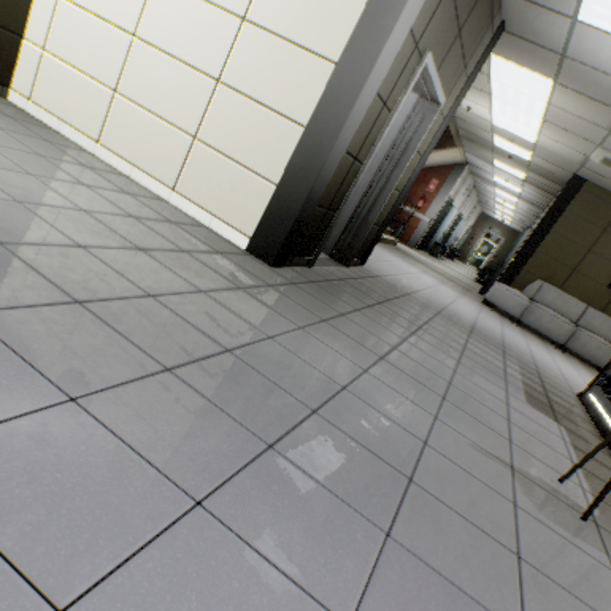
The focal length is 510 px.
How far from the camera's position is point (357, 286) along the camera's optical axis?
234 inches

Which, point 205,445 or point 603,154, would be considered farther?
point 603,154

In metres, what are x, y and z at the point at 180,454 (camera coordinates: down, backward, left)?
(0.46, -1.48, 0.38)

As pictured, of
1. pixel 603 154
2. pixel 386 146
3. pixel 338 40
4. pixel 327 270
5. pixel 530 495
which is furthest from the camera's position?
pixel 603 154

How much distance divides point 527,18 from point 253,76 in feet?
12.0

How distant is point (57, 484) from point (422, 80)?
556 centimetres

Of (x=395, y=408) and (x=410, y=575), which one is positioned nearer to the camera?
(x=410, y=575)

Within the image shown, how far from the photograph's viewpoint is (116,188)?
14.0 feet

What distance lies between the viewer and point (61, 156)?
4.29 metres

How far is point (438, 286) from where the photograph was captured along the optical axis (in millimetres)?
11163

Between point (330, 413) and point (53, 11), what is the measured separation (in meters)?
5.09

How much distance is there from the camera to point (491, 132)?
12.6 m

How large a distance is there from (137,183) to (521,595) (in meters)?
4.49

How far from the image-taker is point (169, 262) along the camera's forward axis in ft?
10.4

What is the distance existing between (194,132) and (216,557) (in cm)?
423

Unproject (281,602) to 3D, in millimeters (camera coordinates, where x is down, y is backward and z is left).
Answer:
(727, -1158, 58)

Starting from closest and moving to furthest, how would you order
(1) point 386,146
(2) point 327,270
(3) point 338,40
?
(3) point 338,40 < (2) point 327,270 < (1) point 386,146

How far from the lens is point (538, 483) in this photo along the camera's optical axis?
295cm

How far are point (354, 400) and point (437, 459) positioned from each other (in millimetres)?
493

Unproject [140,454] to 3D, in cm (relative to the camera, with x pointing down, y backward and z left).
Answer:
(43, -138, 48)

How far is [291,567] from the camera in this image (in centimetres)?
128

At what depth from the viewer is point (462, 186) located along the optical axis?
21229 mm

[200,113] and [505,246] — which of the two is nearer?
[200,113]
